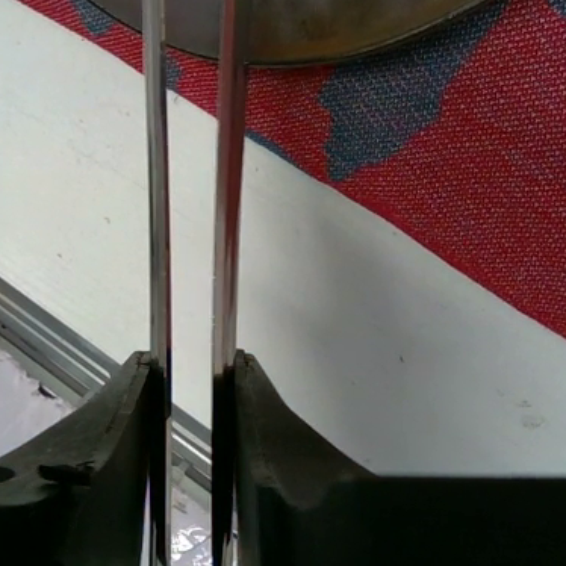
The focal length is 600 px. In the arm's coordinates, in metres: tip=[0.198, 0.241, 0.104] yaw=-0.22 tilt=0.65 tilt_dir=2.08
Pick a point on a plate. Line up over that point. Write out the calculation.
Plate: pixel (357, 3)
Spot straight below the gripper: (315, 256)
Error right in the image ≈ 0.016 m
Error up in the image ≈ 0.085 m
Image right, in the arm's axes = (cos(yaw), sin(yaw)) = (cos(-0.22), sin(-0.22)) = (0.976, -0.218)
Image up, in the arm's axes = (-sin(yaw), cos(yaw)) = (0.218, 0.976)
Move = error right × image right + error up × image up = 0.016 × (0.976, -0.218) + 0.085 × (0.218, 0.976) = (0.034, 0.079) m
New position = tip + move = (0.198, 0.241) + (0.034, 0.079) = (0.232, 0.320) m
Length of the move = √(0.034² + 0.079²) = 0.086 m
Lined up before the move (within 0.02 m)? 0.086 ≥ 0.02, so no
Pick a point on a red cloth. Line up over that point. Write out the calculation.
Red cloth: pixel (528, 139)
Spot straight below the gripper: (315, 256)
Error right in the image ≈ 0.064 m
Error up in the image ≈ 0.050 m
Image right, in the arm's axes = (cos(yaw), sin(yaw)) = (cos(-0.22), sin(-0.22)) = (0.976, -0.218)
Image up, in the arm's axes = (-sin(yaw), cos(yaw)) = (0.218, 0.976)
Move = error right × image right + error up × image up = 0.064 × (0.976, -0.218) + 0.050 × (0.218, 0.976) = (0.073, 0.035) m
New position = tip + move = (0.198, 0.241) + (0.073, 0.035) = (0.271, 0.276) m
Length of the move = √(0.073² + 0.035²) = 0.081 m
Lined up before the move (within 0.02 m)? 0.081 ≥ 0.02, so no
